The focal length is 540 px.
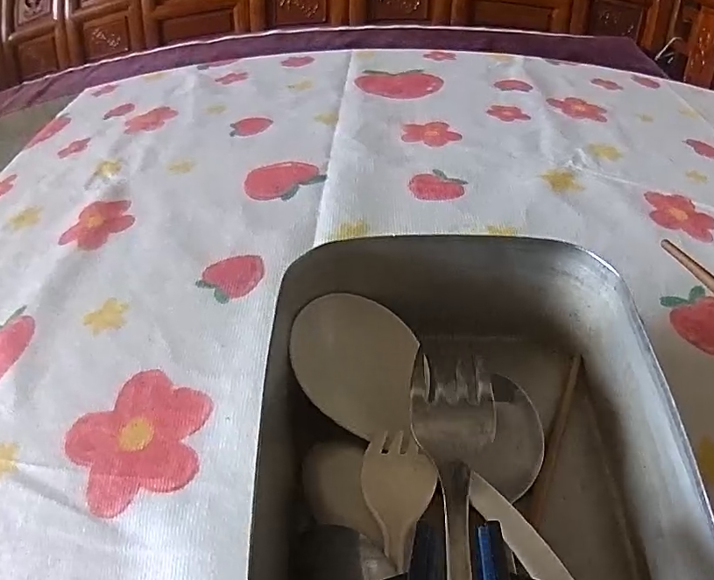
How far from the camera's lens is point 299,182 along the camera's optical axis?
0.342 metres

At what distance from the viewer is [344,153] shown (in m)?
0.368

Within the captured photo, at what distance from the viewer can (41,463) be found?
199 millimetres

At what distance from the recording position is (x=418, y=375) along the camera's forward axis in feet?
0.582

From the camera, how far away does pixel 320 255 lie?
7.76 inches

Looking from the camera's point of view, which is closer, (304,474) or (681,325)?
(304,474)

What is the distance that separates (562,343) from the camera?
216 millimetres

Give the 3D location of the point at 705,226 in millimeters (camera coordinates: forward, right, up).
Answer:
(302, 225, 53)

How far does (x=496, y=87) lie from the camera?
0.471m

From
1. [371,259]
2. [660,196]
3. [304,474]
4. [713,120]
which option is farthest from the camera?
[713,120]

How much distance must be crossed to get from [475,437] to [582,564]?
6.0cm

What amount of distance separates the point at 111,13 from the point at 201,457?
4.287 feet

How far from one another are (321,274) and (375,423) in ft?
0.193

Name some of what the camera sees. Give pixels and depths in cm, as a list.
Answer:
- steel fork (456,413): 16.2 cm
- metal bin (671,440): 13.3 cm

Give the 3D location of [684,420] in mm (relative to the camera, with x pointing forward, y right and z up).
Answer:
(192, 138, -51)

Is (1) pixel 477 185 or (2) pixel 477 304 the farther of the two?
(1) pixel 477 185

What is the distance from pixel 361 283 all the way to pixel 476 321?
0.169 ft

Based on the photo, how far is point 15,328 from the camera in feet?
0.868
